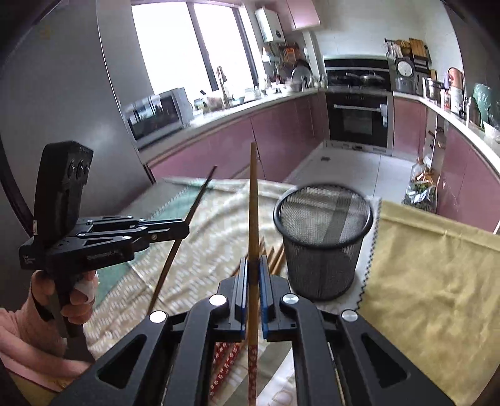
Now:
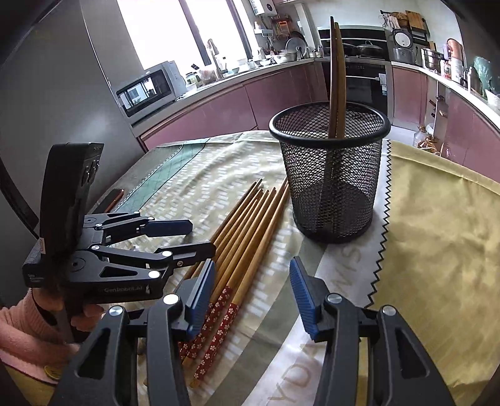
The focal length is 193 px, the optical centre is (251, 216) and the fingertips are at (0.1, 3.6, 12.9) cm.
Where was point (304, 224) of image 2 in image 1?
[296, 284]
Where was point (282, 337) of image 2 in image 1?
[273, 370]
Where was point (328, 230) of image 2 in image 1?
[314, 291]
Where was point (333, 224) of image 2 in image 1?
[319, 286]
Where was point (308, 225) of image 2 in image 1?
[299, 286]
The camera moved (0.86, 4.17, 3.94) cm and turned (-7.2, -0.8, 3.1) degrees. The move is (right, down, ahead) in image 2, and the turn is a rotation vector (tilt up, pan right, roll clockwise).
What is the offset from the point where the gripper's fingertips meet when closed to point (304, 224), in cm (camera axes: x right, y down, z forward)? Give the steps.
In image 1: (296, 284)
Lens distortion: too large to triangulate
Estimated depth ≈ 16.5 cm
Right of the camera ≈ 4.7 cm
Down from the camera ≈ 0.7 cm
From the fingertips = (right, down, depth) − fingertips = (4.7, 0.7, 16.5) − (0.1, 3.6, 12.9) = (4.6, -2.9, 3.6) cm
Would the fingertips close on that exact spot? no
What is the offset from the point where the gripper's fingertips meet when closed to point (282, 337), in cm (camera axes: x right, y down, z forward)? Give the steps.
In image 1: (273, 370)
Lens distortion: too large to triangulate
Estimated depth ≈ 11.5 cm
Right of the camera ≈ 2.2 cm
Down from the camera ≈ 8.5 cm
From the fingertips = (right, down, depth) − fingertips = (2.2, 8.5, 11.5) − (0.1, 3.6, 12.9) = (2.1, 4.9, -1.4) cm
Would the fingertips close on that exact spot? no
